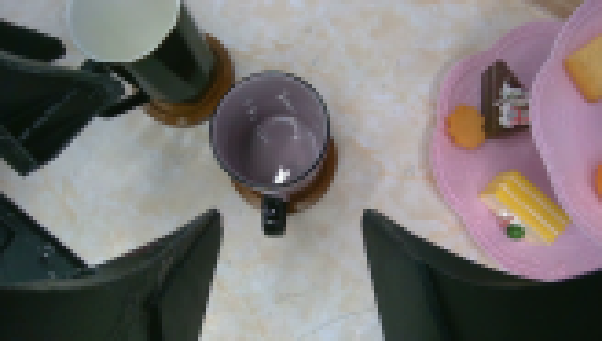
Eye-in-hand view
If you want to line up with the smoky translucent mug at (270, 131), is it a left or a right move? left
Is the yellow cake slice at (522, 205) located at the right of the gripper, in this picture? yes
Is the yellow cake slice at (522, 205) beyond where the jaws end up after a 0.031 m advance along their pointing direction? yes
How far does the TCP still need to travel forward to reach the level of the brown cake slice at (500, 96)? around 0.154 m
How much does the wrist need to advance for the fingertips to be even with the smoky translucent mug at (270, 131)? around 0.132 m
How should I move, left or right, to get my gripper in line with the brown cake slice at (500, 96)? right
